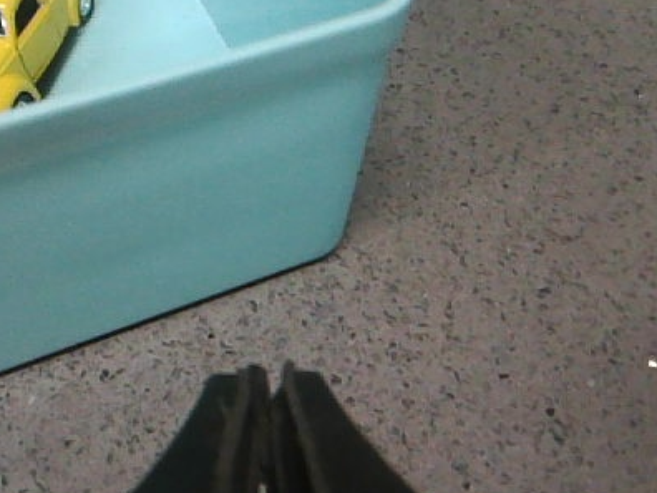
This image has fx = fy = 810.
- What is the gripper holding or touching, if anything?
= The gripper doesn't appear to be holding or touching anything.
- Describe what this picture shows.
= A light blue open container with a yellow toy car inside sits on a speckled brownish-grey surface, with dark gripper fingers at the bottom edge of the view.
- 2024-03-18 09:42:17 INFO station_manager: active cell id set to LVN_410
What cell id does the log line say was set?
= The cell id was set to LVN_410.
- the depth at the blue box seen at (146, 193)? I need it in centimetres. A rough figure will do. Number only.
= 19
